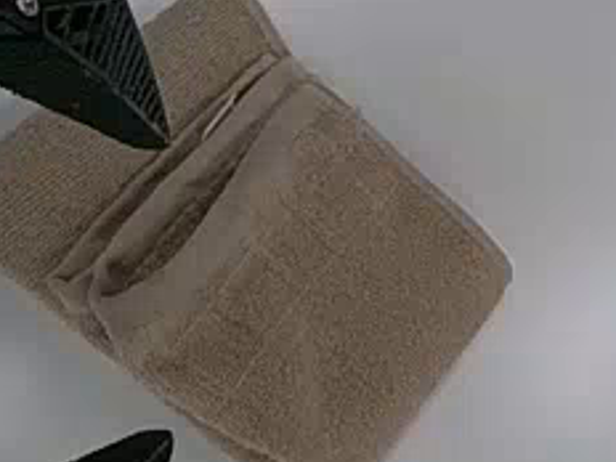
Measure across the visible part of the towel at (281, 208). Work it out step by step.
Physical size ≈ 16.8 cm
Opposite edges: (122, 368), (368, 122)
Size in the image = √((368 - 122)² + (368 - 122)²) = 348 px
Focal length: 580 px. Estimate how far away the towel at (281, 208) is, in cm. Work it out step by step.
Depth = focal length × physical size / size in the image = 580 × 16.8 / 348 = 28.0 cm
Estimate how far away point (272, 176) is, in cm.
27.9
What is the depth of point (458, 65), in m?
0.356
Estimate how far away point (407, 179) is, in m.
0.309
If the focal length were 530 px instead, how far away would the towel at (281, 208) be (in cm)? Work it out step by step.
Depth = focal length × physical size / size in the image = 530 × 16.8 / 348 = 25.6 cm
